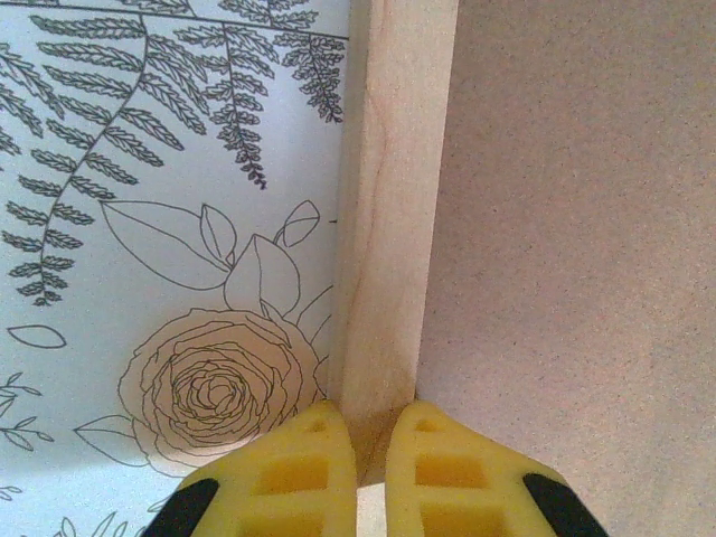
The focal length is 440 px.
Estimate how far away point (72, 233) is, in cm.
7.8
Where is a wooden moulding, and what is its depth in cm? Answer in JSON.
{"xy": [401, 38], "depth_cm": 7.3}
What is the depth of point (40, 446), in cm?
8.6
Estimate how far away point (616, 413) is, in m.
0.116
